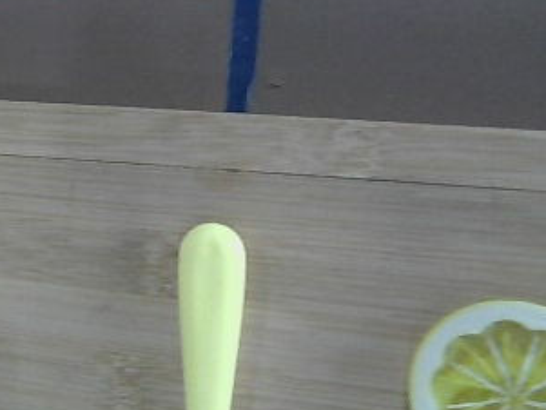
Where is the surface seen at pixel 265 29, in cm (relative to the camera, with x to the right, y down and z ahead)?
(-0.3, -6.1, 29.5)

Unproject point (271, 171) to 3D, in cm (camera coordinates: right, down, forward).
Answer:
(-0.1, -1.1, 28.0)

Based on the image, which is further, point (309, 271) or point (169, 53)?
point (169, 53)

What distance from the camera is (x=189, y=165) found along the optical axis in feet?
0.937

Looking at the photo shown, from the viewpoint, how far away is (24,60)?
12.31 inches

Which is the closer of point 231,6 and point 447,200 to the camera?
point 447,200

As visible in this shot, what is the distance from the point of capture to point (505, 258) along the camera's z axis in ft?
0.876

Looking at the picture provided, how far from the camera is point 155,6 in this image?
0.302 m

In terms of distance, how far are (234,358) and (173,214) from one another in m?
0.053

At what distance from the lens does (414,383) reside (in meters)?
0.265

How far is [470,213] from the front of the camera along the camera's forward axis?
26.9cm

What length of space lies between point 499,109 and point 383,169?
4.3 cm

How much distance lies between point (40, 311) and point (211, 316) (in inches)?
2.64

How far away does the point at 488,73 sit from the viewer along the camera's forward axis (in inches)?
11.10

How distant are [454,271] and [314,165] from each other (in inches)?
2.14

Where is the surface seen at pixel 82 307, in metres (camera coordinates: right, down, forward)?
(-0.068, 0.037, 0.294)

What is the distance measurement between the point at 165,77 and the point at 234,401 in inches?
4.62

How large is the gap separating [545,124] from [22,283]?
0.185m

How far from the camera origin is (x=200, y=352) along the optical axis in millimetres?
278

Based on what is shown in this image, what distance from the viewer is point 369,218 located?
0.901 ft
